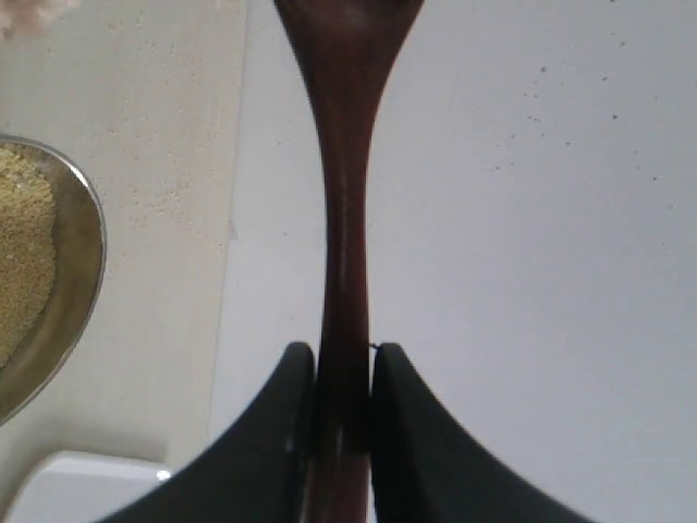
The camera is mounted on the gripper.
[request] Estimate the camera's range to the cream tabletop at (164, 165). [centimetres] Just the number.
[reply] 44.8
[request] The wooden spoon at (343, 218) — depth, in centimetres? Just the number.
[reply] 11.5
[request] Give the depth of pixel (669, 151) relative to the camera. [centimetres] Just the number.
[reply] 44.6
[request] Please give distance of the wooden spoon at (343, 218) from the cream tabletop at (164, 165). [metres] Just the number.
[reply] 0.370
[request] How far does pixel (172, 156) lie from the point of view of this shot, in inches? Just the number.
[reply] 17.9
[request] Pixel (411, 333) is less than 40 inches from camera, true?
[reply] yes
